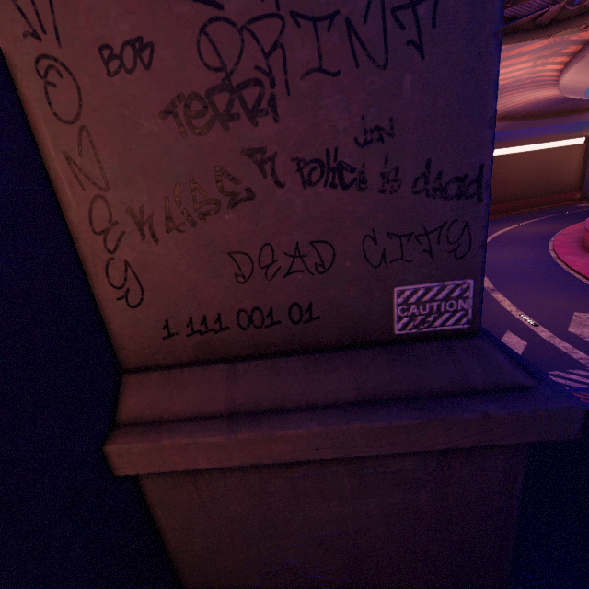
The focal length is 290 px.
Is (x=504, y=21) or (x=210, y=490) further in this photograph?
(x=504, y=21)

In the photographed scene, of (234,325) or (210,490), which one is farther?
(210,490)

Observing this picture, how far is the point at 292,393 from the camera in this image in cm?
354

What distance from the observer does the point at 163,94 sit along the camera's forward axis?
284cm

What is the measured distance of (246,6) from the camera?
103 inches

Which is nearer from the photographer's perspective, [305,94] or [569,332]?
[305,94]

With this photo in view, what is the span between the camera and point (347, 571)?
14.5ft

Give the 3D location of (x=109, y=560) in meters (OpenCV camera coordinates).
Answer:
(-2.07, 2.98, 3.31)

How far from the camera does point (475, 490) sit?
382cm

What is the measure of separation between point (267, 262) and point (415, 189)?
175cm

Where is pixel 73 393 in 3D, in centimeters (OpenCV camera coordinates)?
(-232, 104, 309)

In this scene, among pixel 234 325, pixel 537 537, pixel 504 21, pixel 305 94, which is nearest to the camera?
pixel 305 94

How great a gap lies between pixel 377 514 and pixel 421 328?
2662 mm

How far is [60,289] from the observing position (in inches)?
121

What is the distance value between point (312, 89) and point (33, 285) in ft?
10.6

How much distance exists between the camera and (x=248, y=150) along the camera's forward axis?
2.98 m

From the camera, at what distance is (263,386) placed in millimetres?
3607

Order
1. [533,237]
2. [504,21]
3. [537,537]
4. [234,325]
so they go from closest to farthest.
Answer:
1. [234,325]
2. [537,537]
3. [504,21]
4. [533,237]

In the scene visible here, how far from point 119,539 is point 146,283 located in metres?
3.04

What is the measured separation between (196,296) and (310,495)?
3022 mm

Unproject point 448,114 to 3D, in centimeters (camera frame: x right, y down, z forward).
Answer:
(148, -173, 283)

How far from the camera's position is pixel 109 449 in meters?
3.40

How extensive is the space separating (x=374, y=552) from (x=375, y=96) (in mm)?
5821
